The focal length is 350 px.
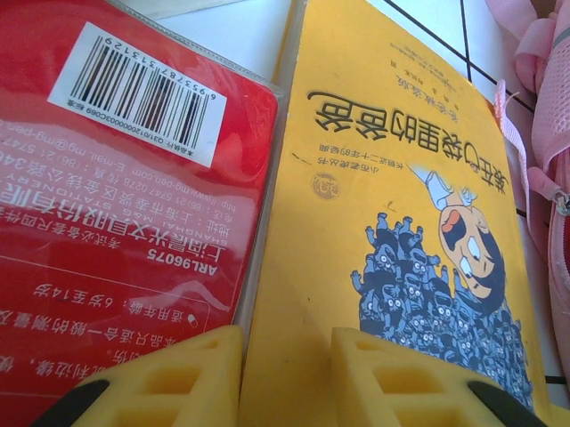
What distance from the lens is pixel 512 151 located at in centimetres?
23.5

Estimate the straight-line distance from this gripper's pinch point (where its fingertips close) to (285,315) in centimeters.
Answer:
0.7

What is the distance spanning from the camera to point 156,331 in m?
0.086

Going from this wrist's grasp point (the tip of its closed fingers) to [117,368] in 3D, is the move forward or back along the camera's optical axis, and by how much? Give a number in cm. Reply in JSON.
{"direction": "back", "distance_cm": 2.4}

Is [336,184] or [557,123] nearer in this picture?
[336,184]

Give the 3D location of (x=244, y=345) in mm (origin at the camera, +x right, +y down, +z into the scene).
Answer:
(-10, 33, 90)

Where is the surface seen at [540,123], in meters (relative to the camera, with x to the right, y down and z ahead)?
(0.167, -0.060, 0.227)

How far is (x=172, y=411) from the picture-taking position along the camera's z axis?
0.194ft

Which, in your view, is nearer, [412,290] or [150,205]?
[150,205]

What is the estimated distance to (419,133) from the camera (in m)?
0.149

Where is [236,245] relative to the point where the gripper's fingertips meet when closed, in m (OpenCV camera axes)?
(-0.015, -0.026, 0.007)

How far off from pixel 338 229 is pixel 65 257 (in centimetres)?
7.6

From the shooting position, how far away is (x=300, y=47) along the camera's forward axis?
130 millimetres

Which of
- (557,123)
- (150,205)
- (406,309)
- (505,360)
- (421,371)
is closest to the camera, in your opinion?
(421,371)

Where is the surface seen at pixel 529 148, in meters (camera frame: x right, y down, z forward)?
(0.182, -0.050, 0.258)

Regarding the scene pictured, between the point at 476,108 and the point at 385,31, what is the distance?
0.072 m

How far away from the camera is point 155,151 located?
96 mm

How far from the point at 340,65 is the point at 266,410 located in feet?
0.400

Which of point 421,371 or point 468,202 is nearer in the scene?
point 421,371

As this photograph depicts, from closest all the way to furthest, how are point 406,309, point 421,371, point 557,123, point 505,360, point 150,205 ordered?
1. point 421,371
2. point 150,205
3. point 406,309
4. point 505,360
5. point 557,123

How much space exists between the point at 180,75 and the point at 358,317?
0.297 ft

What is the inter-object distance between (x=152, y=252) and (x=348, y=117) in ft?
0.276

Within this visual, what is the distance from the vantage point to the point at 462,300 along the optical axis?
131mm

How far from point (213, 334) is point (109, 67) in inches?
3.00

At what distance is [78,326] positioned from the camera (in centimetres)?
7.8

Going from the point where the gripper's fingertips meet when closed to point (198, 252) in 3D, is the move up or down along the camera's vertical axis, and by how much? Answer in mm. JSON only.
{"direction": "up", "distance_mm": 24}

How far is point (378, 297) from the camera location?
4.41 inches
